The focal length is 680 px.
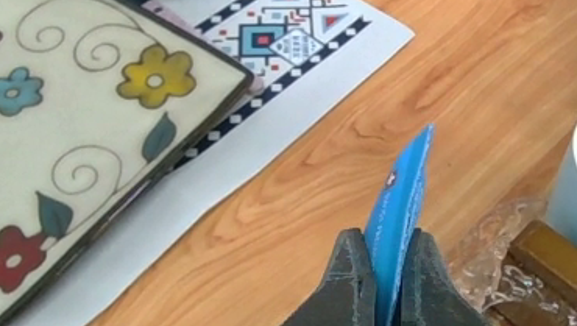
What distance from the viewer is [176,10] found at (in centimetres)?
50.5

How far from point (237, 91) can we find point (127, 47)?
87mm

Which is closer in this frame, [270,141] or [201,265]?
[201,265]

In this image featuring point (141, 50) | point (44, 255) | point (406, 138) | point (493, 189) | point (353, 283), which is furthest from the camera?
point (141, 50)

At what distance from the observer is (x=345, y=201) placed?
15.91 inches

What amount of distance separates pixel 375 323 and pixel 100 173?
33.7cm

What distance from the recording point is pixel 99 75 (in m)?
0.455

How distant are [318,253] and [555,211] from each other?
0.138 m

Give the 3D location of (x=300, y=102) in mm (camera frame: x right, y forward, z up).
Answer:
(9, 449, 40)

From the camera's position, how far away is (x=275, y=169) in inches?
16.60

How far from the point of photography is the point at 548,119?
1.415ft

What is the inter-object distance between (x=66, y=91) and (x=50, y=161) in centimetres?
5.4

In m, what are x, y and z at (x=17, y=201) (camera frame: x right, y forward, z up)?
(-0.148, 0.401, -0.022)

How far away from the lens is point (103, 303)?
372 millimetres

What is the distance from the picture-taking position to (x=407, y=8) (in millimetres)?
500

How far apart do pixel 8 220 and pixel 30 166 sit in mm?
37

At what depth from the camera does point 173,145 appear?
0.408 meters

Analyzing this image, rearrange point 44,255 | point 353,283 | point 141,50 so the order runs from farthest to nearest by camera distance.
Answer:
point 141,50, point 44,255, point 353,283

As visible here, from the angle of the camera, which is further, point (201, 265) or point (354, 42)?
point (354, 42)

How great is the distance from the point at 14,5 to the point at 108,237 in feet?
0.651

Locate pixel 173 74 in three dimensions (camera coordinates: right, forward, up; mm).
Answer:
(-71, 449, 57)

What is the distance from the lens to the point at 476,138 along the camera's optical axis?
16.76 inches

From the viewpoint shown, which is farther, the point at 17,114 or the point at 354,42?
the point at 354,42
